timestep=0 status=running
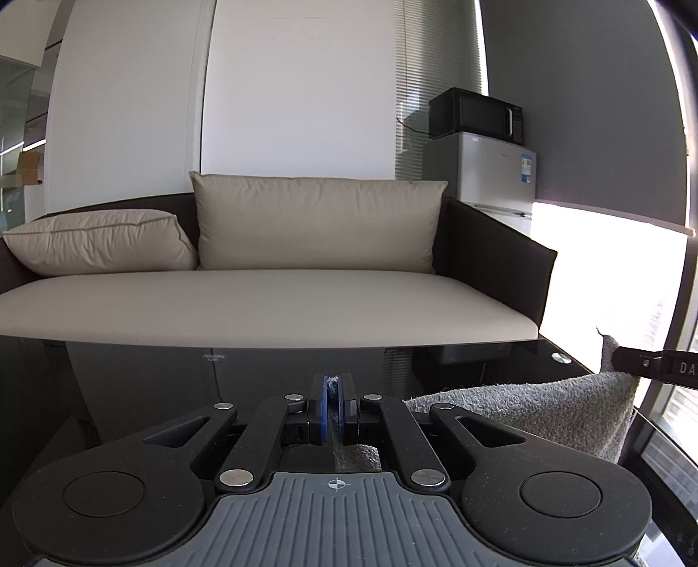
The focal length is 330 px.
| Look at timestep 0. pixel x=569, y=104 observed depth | 1030 millimetres |
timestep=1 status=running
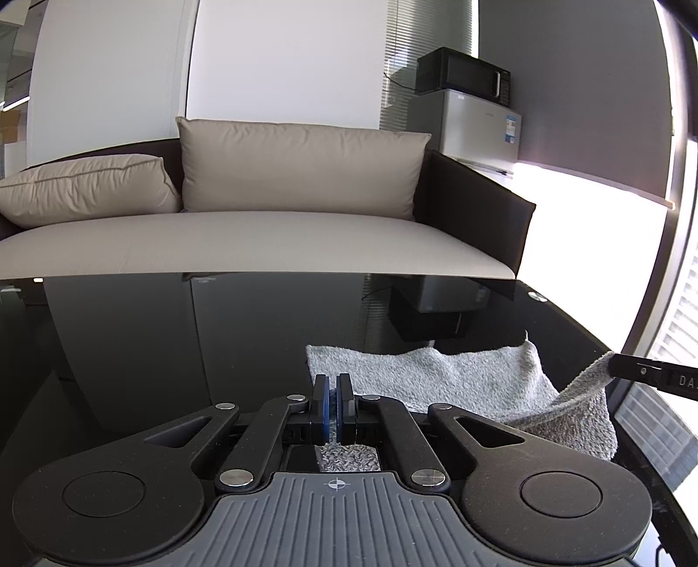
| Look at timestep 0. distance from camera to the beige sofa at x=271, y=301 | 824 millimetres |
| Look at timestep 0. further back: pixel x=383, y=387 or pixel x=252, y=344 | pixel x=252, y=344 |
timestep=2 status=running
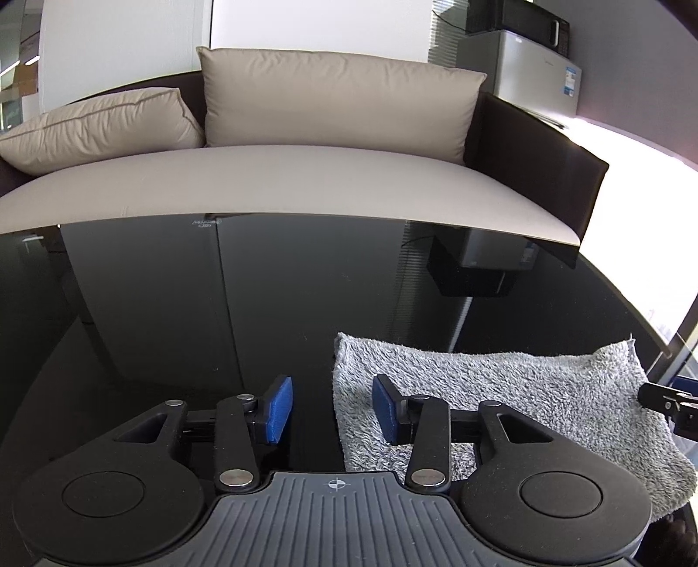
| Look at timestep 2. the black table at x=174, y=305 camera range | 238 millimetres |
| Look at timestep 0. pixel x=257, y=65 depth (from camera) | 1229 millimetres |
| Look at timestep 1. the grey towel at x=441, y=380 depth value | 302 millimetres |
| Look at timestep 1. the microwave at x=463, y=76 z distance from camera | 1303 millimetres |
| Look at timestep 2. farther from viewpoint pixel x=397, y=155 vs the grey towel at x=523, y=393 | pixel x=397, y=155 |
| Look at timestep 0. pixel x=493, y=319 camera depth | 780 millimetres |
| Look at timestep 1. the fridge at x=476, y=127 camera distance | 1314 millimetres |
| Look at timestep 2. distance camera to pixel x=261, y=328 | 224 millimetres |
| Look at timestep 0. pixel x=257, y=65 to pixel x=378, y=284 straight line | 1228 millimetres |
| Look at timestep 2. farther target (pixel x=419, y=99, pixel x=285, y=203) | pixel x=419, y=99 |
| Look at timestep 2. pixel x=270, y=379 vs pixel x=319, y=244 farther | pixel x=319, y=244 |
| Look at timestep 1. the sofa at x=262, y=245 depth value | 754 millimetres |
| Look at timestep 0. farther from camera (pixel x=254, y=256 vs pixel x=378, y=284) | pixel x=254, y=256 |
